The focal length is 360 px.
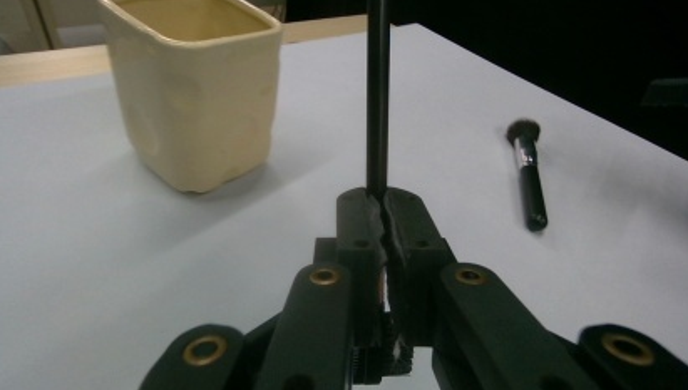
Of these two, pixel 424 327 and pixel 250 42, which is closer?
pixel 424 327

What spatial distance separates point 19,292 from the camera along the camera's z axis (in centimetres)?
18.0

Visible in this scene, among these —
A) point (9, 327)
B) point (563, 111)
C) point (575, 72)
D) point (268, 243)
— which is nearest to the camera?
point (9, 327)

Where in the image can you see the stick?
[375, 96]

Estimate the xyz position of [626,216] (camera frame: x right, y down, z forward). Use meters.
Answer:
(0.275, 0.021, 0.351)

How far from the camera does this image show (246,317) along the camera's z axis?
7.77 inches

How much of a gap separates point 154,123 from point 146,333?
11.7 cm

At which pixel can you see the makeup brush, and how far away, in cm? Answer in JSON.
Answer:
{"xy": [528, 173], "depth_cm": 34.2}

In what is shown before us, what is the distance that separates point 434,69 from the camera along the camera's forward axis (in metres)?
0.51

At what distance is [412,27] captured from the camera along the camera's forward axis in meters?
0.62

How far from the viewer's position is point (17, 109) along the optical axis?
0.27m

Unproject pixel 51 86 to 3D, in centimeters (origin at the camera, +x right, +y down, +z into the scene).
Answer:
(-24.5, -9.1, 30.0)

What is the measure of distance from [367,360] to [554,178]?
1.171ft

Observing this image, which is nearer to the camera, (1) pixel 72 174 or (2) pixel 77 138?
(1) pixel 72 174

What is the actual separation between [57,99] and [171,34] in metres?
0.13

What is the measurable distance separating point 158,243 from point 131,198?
0.04m

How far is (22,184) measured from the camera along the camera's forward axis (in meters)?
0.23

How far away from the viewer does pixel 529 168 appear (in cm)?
34.7

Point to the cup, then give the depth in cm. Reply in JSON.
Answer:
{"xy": [195, 87], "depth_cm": 19.0}

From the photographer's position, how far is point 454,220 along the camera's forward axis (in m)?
0.29
